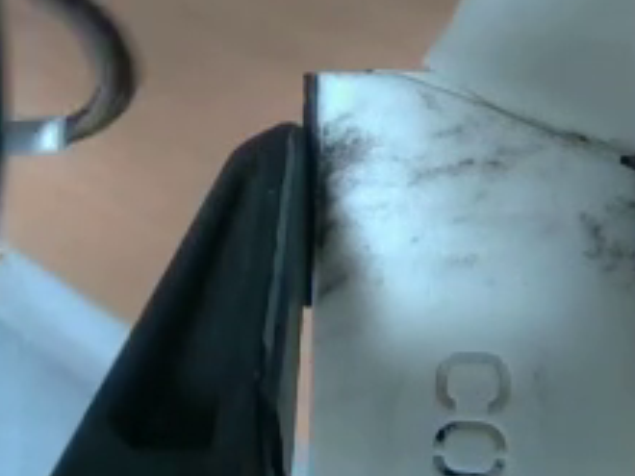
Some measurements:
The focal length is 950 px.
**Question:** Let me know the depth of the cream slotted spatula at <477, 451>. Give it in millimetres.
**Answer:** 128mm, roughly.

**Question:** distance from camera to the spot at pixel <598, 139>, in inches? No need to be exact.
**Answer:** It's about 5in away.

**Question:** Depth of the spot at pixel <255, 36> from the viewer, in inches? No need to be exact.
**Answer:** That's 22in.

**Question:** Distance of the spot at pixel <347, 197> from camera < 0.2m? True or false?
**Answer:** True.

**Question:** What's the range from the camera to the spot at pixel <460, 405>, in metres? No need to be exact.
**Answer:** It's about 0.13m away.

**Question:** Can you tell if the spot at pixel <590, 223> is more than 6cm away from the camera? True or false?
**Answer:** True.

